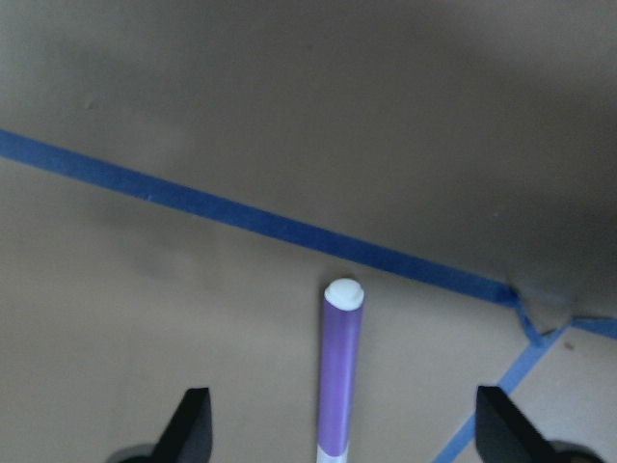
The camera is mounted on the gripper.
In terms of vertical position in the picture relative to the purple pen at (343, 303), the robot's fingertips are further down.
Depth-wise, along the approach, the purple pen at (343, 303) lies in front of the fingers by 1.6 centimeters.
